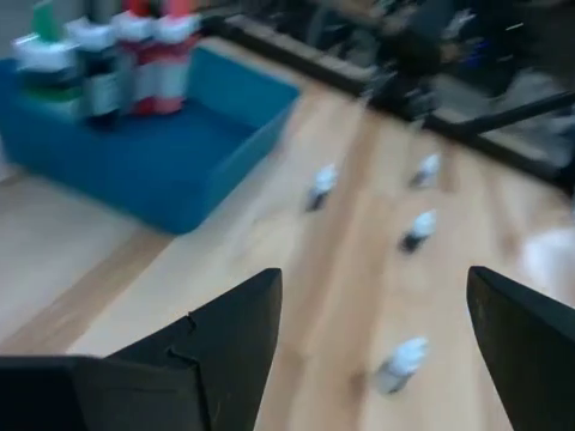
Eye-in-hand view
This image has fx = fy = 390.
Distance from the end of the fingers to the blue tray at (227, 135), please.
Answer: 39.6 centimetres
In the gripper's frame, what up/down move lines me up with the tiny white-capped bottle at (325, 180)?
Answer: down: 4.0 centimetres
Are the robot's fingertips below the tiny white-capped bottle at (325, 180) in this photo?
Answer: yes
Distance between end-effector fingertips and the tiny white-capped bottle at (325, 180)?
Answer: 28.6 centimetres
